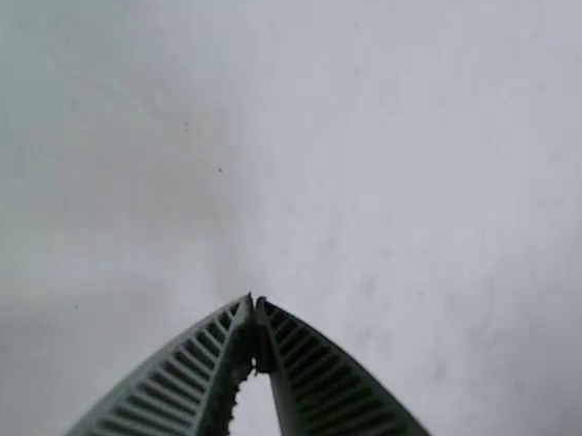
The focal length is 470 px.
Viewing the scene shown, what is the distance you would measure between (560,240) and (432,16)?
84mm

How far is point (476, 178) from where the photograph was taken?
0.505 feet

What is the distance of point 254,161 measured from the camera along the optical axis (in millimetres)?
149

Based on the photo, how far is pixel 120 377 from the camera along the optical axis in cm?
14.5

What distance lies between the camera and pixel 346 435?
82 millimetres

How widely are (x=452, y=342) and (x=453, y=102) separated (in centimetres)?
7.7

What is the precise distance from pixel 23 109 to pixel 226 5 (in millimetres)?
71

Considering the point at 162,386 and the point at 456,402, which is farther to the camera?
the point at 456,402

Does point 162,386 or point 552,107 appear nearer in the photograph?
point 162,386

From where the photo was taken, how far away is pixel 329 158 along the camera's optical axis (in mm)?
151

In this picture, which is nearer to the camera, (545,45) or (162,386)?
(162,386)

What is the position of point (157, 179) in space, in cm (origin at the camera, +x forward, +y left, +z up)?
(14.7, 4.2, 1.2)

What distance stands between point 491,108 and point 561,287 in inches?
2.47

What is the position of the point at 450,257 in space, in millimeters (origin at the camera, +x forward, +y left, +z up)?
(153, -52, -13)

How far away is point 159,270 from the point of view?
146 millimetres

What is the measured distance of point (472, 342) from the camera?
0.503 ft

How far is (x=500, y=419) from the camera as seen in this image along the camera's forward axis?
0.15m

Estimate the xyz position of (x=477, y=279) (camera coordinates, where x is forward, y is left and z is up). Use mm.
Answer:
(154, -60, -20)

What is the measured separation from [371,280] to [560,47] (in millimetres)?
98

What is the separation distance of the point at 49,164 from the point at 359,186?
0.318 ft

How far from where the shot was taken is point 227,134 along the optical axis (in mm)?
148
